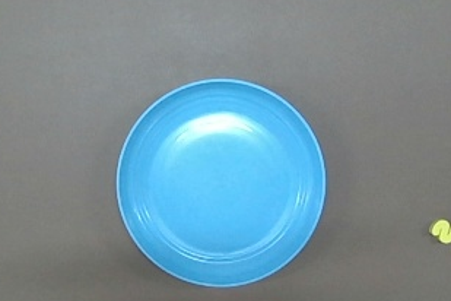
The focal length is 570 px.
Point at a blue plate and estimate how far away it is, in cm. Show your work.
Location: (222, 165)
Opposite edges: (117, 182), (324, 182)
Apparent size = 324 - 117 = 207 px
Real size ~ 19.6 cm
Depth = focal length * real size / apparent size = 570 * 19.6 / 207 = 54.0 cm
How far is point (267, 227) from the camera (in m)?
0.55
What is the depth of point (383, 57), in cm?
55.2
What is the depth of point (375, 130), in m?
0.56
